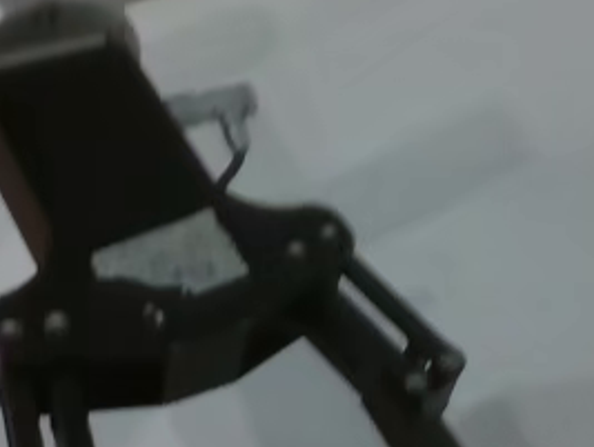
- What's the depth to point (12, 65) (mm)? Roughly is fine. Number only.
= 351
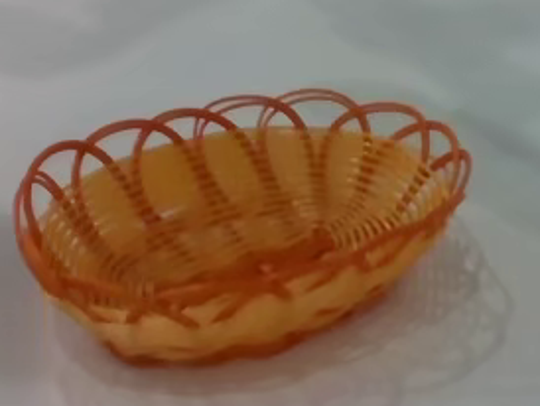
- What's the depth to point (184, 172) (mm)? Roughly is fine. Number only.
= 484
